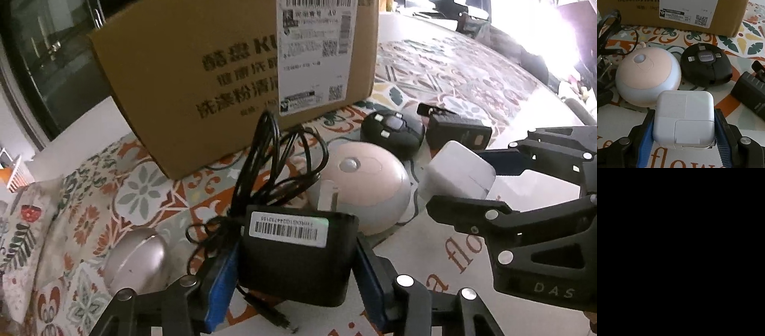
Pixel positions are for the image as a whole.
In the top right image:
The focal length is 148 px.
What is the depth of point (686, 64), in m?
0.155
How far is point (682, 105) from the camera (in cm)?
10.6
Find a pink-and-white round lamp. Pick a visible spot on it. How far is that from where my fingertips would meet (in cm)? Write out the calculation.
Where the fingertips would meet: pixel (685, 115), depth ≈ 12.9 cm
Pink-and-white round lamp: pixel (649, 78), depth ≈ 13.4 cm
Ahead = object depth - fingertip depth = 13.4 - 12.9 = 0.5 cm
Right of the fingertips ≈ -3.4 cm
Down from the fingertips ≈ -3.4 cm
Distance = sqrt(ahead^2 + right^2 + down^2) = sqrt(0.5^2 + (-3.4)^2 + (-3.4)^2) = 4.8 cm
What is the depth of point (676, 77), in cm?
14.6
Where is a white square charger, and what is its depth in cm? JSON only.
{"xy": [684, 120], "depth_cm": 9.9}
